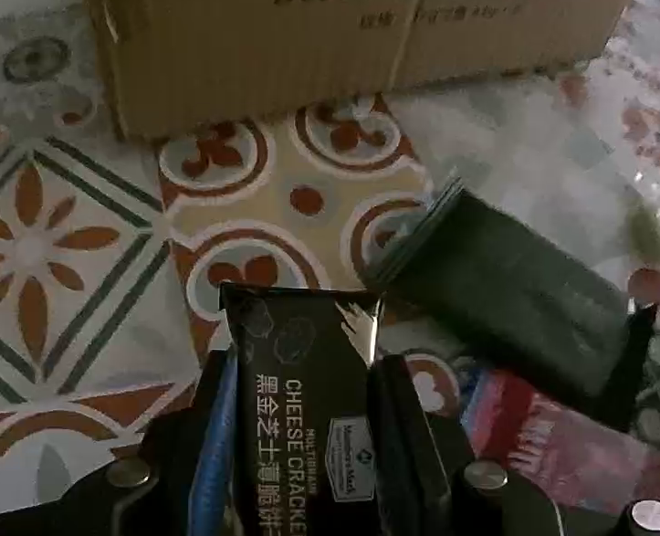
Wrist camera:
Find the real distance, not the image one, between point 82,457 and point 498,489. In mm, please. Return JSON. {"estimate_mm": 104}
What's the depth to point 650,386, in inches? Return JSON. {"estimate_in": 6.4}
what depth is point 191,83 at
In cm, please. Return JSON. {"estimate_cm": 16.3}
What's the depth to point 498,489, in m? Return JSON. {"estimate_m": 0.077}
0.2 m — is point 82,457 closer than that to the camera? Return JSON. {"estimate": true}
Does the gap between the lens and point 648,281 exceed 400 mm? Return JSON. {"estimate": false}
